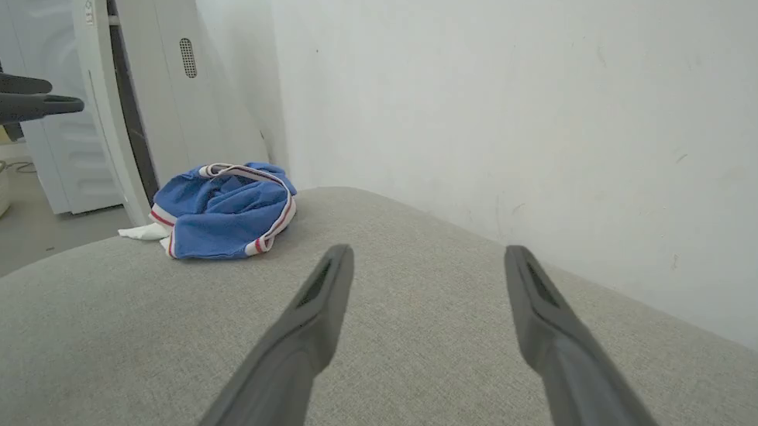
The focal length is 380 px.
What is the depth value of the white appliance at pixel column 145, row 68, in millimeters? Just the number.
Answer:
803
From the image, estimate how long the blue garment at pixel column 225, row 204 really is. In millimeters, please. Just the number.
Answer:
158
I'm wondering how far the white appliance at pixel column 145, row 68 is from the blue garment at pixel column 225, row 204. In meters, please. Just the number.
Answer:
0.638
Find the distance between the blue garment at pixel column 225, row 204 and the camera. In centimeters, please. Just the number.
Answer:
39.9
